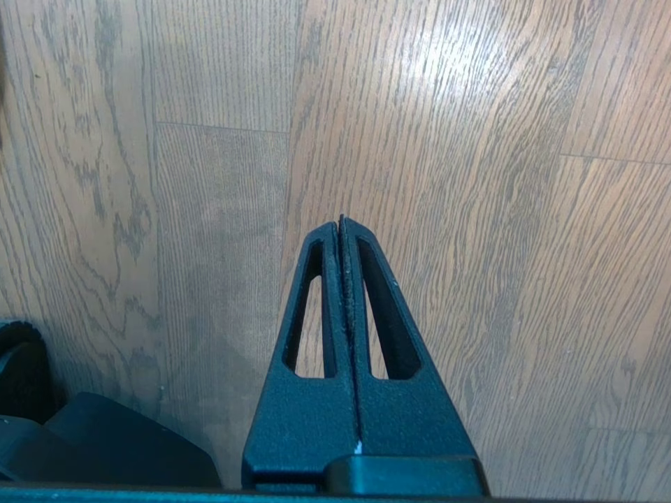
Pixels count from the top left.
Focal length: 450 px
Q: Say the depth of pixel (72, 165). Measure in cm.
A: 41.3
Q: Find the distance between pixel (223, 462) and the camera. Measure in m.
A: 0.554
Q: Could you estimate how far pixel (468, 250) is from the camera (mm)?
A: 465
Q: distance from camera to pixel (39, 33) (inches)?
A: 14.6
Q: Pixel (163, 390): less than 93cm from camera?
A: Yes.
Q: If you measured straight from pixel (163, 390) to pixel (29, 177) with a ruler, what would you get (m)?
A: 0.274
